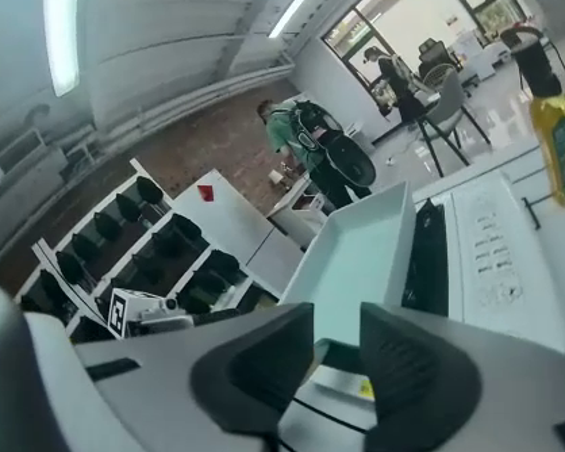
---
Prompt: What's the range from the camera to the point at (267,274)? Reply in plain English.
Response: Somewhere near 1.99 m.

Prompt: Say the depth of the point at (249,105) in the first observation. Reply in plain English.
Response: Maybe 3.21 m.

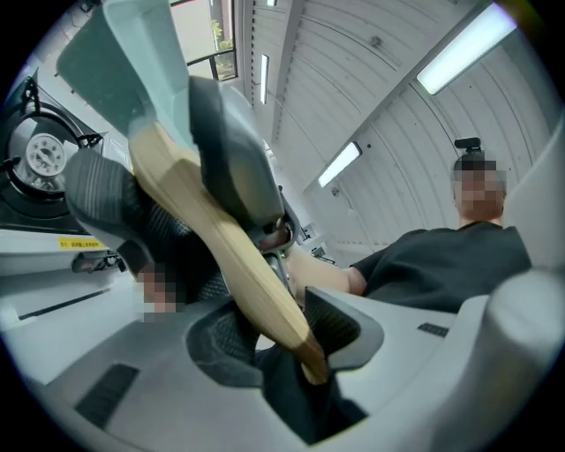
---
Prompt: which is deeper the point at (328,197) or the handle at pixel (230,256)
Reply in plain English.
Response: The point at (328,197) is more distant.

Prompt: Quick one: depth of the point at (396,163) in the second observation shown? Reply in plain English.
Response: Roughly 1.29 m.

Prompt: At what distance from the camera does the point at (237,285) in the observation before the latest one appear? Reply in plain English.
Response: It's 1.84 m away.

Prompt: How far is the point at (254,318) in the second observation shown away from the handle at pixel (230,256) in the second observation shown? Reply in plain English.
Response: Approximately 0.04 m.

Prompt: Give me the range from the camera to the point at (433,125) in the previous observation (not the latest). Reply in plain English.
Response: Somewhere near 1.09 m.

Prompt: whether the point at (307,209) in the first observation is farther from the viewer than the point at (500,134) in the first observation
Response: Yes

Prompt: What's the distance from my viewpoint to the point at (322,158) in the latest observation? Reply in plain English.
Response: 2.38 m from the camera.

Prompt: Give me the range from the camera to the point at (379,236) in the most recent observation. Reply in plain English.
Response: Approximately 2.13 m.

